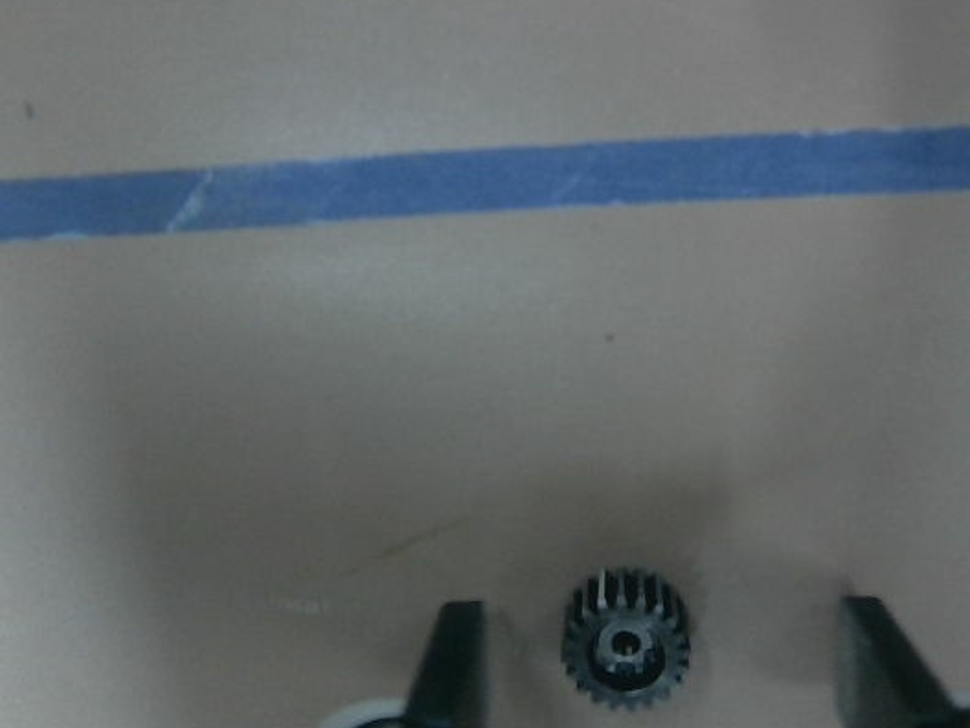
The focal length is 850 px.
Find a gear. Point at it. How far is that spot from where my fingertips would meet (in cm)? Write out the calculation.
Where the fingertips would meet: at (659, 638), depth ≈ 16.0 cm
Gear: at (627, 627), depth ≈ 14.6 cm
Ahead = object depth - fingertip depth = 14.6 - 16.0 = -1.4 cm
Right of the fingertips ≈ -0.7 cm
Down from the fingertips ≈ -0.7 cm
Straight-line distance = √(ahead² + right² + down²) = √((-1.4)² + (-0.7)² + (-0.7)²) = 1.7 cm
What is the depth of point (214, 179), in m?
0.137
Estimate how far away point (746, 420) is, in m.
0.143
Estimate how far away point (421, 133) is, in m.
0.134
